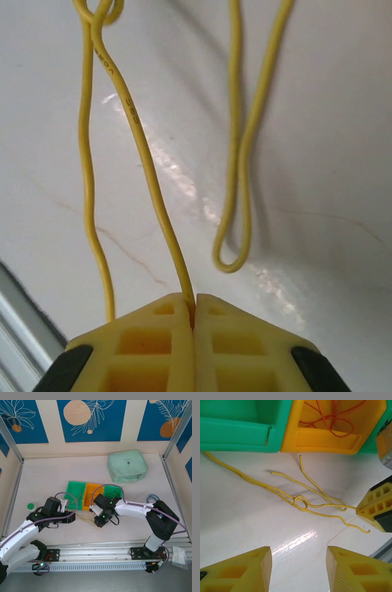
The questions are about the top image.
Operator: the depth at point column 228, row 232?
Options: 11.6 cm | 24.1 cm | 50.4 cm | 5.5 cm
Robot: 11.6 cm
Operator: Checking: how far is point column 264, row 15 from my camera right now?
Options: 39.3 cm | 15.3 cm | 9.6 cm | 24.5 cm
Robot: 9.6 cm
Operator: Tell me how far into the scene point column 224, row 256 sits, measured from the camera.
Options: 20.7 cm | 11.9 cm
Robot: 11.9 cm
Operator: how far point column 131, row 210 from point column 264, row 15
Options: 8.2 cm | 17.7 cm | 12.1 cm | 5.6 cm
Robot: 8.2 cm
